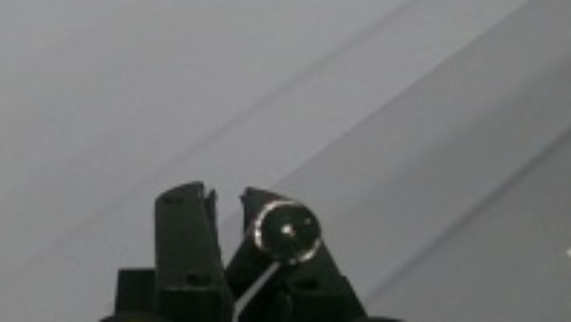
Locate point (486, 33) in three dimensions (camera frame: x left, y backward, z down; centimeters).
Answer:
(-8.0, -28.1, -5.2)

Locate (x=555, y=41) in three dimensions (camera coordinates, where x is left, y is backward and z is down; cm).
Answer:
(-10.6, -28.0, -4.7)

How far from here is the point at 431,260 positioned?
22.7 centimetres

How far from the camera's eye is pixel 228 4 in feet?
0.94

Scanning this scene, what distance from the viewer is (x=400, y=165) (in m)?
0.25

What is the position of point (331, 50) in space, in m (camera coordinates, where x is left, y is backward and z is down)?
(-0.017, -0.274, -0.046)

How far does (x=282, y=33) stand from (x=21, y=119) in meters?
0.12

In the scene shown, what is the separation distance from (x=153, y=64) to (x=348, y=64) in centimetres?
8.2

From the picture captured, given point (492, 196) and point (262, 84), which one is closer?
point (492, 196)

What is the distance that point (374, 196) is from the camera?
23.9 centimetres

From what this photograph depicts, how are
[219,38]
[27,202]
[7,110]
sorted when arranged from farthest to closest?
[219,38], [7,110], [27,202]

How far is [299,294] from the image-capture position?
78 millimetres

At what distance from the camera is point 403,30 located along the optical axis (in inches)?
11.09

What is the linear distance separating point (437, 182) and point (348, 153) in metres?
0.03

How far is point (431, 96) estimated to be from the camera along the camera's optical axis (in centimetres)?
26.4

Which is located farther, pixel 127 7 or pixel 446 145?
pixel 127 7

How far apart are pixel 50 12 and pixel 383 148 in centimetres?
16.2

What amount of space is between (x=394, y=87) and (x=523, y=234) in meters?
0.07

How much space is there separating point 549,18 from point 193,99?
5.92 inches

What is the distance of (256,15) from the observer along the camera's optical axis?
0.931 feet

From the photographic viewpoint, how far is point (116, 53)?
270mm

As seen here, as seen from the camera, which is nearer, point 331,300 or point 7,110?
point 331,300

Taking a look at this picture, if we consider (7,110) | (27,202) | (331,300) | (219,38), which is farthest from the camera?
(219,38)
